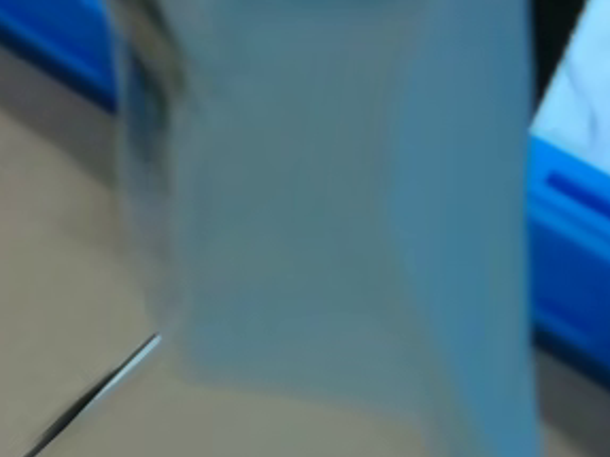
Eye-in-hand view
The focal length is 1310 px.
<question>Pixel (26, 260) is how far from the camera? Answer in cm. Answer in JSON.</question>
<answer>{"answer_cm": 35.6}</answer>
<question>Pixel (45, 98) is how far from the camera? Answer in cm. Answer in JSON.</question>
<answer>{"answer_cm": 39.9}</answer>
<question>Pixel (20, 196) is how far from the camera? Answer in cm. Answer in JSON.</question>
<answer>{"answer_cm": 37.1}</answer>
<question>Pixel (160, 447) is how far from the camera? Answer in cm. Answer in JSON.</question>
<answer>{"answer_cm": 32.0}</answer>
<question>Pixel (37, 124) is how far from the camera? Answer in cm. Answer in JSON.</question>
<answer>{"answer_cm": 39.1}</answer>
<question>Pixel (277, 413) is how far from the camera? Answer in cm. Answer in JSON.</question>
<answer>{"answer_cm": 33.1}</answer>
